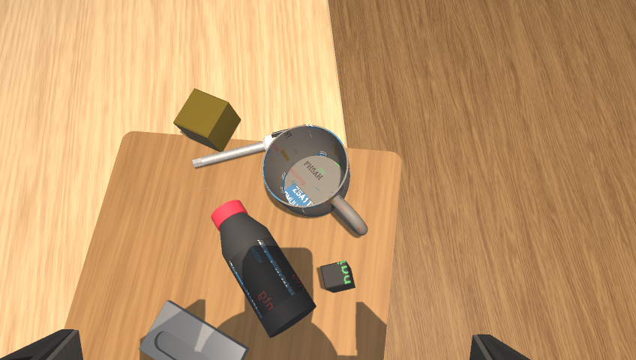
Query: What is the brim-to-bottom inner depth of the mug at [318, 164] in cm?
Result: 6 centimeters
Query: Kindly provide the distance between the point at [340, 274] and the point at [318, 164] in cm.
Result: 12 centimeters
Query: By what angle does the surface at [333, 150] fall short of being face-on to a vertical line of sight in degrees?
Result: 83 deg
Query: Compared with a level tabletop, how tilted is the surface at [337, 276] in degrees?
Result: 0 deg
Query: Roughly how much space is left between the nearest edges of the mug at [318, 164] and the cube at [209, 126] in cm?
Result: 7 centimeters
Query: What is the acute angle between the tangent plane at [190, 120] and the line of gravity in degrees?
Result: 90 deg
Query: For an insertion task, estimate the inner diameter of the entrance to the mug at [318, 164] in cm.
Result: 7 centimeters
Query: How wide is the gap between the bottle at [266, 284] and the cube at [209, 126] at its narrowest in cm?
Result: 6 centimeters
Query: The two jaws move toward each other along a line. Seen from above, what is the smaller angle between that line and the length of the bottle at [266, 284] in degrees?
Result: 56 deg
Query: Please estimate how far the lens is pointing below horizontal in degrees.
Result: 70 deg
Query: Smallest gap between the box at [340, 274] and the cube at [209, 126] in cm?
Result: 16 centimeters
